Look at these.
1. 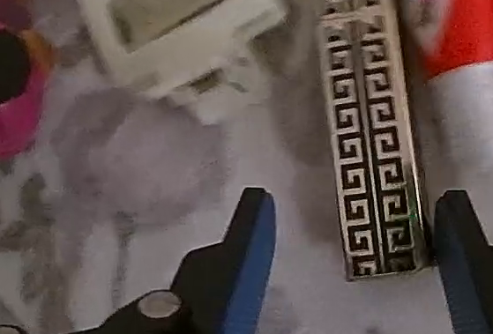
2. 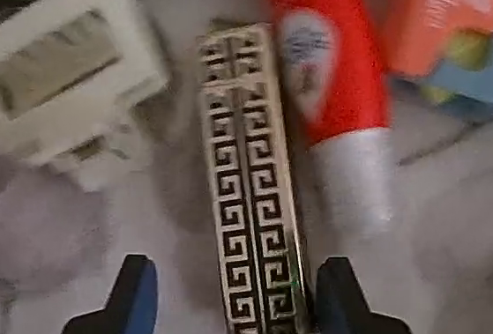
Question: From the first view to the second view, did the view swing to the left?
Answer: no

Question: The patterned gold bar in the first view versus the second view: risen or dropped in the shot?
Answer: risen

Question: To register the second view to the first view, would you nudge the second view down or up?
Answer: up

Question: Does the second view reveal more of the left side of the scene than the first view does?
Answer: no

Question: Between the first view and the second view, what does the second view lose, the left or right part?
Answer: left

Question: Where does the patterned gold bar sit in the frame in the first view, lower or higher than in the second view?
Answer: higher

